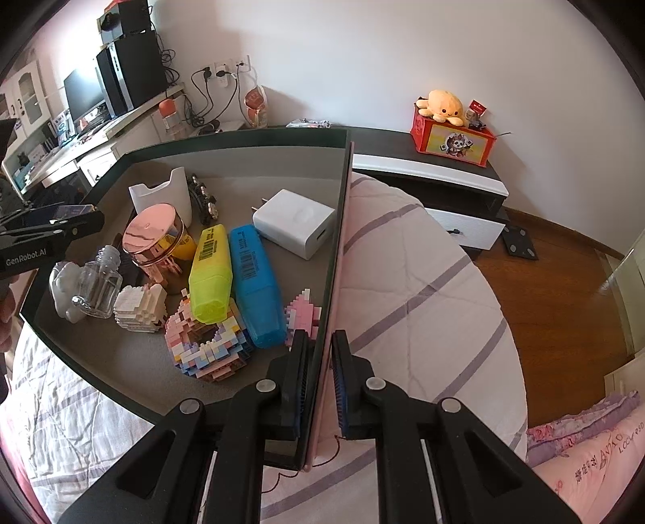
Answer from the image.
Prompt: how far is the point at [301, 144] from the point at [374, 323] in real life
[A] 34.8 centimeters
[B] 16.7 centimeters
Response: [B]

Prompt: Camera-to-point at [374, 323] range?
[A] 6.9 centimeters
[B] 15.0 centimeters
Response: [B]

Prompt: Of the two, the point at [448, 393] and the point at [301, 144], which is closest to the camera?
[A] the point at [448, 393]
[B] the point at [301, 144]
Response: [A]

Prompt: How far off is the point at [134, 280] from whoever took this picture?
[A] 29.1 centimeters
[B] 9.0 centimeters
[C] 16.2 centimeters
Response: [C]

